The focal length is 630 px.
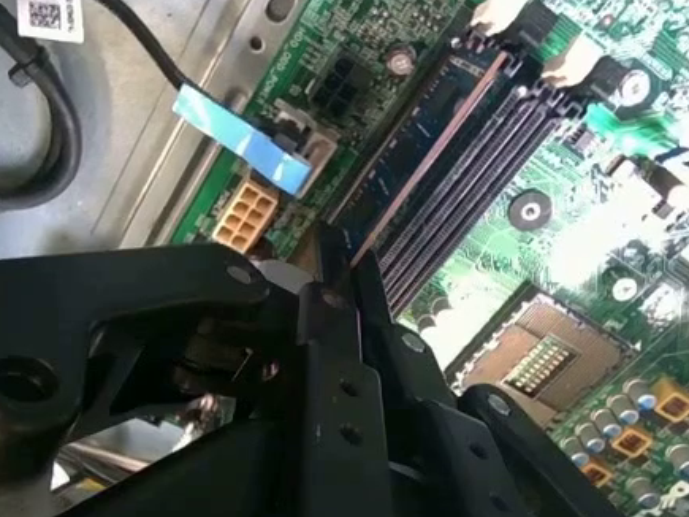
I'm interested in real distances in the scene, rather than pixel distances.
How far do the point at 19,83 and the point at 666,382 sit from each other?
20.8 centimetres

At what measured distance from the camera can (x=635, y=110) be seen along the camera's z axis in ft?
0.538

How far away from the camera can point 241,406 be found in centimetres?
11.3

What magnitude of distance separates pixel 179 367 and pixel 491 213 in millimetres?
102

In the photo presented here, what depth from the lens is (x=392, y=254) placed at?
0.174 m

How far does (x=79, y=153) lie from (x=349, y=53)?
8.0 cm

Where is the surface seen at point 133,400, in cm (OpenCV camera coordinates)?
(-3.5, 2.4, 10.1)

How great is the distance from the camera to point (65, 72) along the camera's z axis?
16.5 centimetres

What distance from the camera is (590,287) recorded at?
18.8 centimetres

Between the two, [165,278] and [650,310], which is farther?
[650,310]

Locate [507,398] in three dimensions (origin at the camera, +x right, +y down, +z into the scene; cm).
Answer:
(3.1, 2.7, 12.0)

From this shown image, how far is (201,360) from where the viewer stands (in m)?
0.109

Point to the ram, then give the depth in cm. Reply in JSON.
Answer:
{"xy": [431, 132], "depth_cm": 15.8}

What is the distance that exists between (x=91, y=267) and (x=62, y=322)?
15mm

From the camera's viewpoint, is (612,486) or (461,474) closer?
(461,474)

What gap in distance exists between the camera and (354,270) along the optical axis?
0.478 feet

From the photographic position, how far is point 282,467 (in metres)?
0.079

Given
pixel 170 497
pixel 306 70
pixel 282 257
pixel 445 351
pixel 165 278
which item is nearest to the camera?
pixel 170 497
